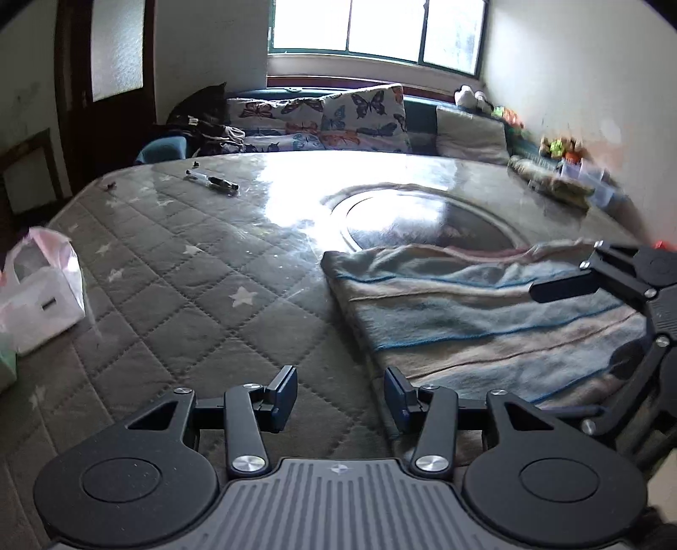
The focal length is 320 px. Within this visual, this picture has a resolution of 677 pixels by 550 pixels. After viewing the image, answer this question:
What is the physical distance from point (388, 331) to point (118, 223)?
386mm

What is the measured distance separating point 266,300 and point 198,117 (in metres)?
1.840

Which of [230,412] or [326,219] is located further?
[326,219]

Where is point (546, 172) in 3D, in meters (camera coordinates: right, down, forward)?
(0.492, -0.298, 0.592)

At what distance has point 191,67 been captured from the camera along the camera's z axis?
1479mm

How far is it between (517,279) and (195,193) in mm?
448

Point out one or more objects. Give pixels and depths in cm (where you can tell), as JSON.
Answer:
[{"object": "striped towel", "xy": [478, 313], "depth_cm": 24.0}, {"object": "window", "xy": [372, 30]}, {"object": "pink-and-white plastic bag", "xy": [40, 291]}, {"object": "round dark glass inset", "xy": [427, 220]}, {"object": "pen", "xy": [211, 181], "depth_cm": 44.2}]

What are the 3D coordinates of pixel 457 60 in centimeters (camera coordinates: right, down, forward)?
(118.1, -242.1, 237.5)

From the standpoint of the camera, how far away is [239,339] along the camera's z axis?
22.2cm

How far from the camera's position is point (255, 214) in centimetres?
36.9

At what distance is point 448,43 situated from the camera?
224.3 centimetres

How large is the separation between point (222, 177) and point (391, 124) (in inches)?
68.15

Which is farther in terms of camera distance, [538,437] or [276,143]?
[276,143]

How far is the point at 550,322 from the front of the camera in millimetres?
245

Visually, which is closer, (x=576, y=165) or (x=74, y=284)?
(x=74, y=284)

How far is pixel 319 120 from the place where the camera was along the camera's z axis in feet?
5.665

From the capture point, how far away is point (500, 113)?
2120 mm

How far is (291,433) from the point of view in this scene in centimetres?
17.1
